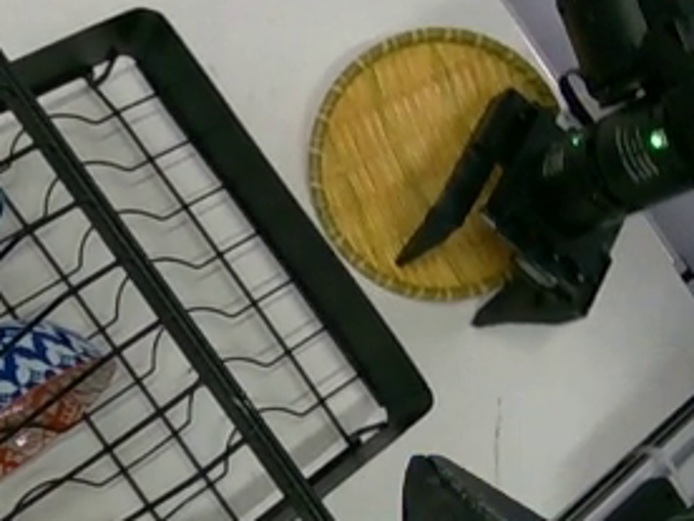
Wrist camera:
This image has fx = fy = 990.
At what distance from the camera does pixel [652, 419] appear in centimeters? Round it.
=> 75 centimetres
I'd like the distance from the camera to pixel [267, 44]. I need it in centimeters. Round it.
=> 69 centimetres
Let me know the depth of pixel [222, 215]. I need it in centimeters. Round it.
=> 61 centimetres
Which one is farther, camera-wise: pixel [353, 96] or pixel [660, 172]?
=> Pixel [353, 96]
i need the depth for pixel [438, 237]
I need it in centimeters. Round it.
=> 63 centimetres
